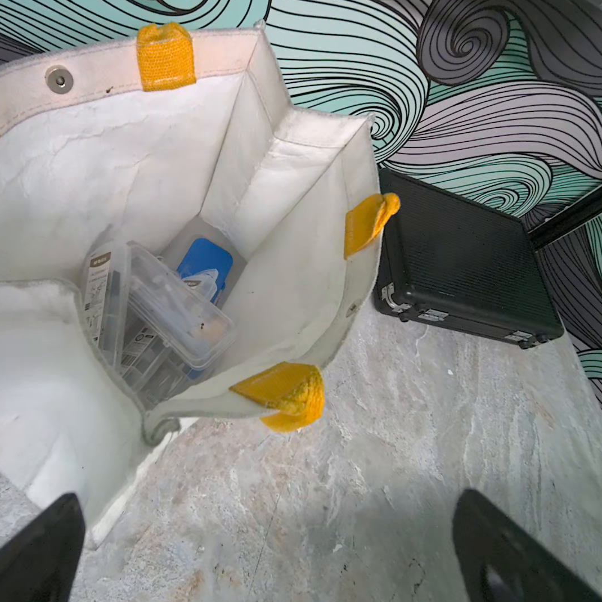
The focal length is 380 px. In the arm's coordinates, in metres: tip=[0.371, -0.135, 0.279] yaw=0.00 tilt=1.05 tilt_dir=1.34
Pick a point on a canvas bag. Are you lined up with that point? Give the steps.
Canvas bag: at (86, 177)
Where the gripper would land if it went straight down: (145, 523)
Gap right in the image ≈ -0.089 m
Gap up in the image ≈ 0.199 m
Image right, in the arm's axes = (cos(yaw), sin(yaw)) = (cos(0.00), sin(0.00)) = (1.000, 0.000)
Image up, in the arm's axes = (-sin(yaw), cos(yaw)) = (0.000, 1.000)
Move = gap right × image right + gap up × image up = -0.089 × (1.000, 0.000) + 0.199 × (0.000, 1.000) = (-0.089, 0.199) m
New position = tip + move = (0.371, -0.135) + (-0.089, 0.199) = (0.282, 0.064) m
Length of the move = √((-0.089)² + 0.199²) = 0.218 m
Lined up (within 0.02 m)? 0.218 ≥ 0.02, so no
